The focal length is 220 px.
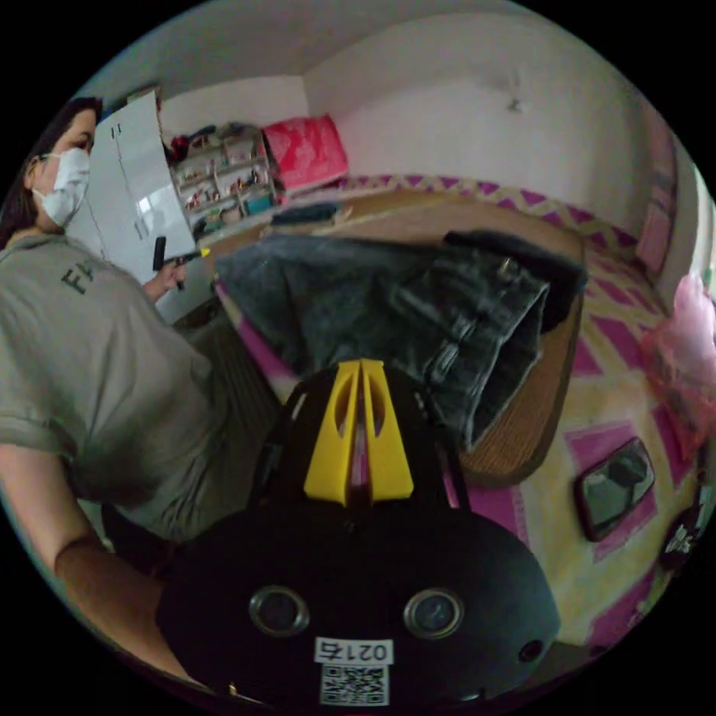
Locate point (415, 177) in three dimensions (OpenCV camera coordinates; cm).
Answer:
(65.6, -210.9, 198.4)

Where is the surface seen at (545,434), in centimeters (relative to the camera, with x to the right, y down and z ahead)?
(30.1, 12.1, 25.9)

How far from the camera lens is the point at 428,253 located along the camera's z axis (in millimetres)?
640

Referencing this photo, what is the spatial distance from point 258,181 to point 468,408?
3854 millimetres

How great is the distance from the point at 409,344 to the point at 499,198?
86.00 inches

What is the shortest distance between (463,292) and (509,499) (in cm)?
41.9

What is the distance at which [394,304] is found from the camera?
0.466 metres

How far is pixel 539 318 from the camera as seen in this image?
0.363m

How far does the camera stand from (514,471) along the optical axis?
237 mm

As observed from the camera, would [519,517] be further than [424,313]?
No

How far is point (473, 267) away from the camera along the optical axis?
1.682 feet

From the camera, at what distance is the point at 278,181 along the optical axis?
94.81 inches

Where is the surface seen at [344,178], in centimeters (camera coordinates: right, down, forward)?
(-23.2, -276.3, 271.7)

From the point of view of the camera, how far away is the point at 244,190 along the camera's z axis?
2.441m

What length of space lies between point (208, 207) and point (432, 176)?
3.040 metres

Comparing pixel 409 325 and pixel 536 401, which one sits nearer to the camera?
pixel 536 401

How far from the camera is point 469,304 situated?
42.0 cm

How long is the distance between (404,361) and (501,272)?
36.5cm

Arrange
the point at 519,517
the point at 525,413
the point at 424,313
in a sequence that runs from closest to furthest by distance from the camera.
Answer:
the point at 519,517
the point at 525,413
the point at 424,313

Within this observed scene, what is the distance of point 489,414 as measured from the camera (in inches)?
11.34

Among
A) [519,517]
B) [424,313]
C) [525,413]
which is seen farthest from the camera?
[424,313]

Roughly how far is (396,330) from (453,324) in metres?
0.116

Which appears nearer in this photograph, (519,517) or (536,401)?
(519,517)
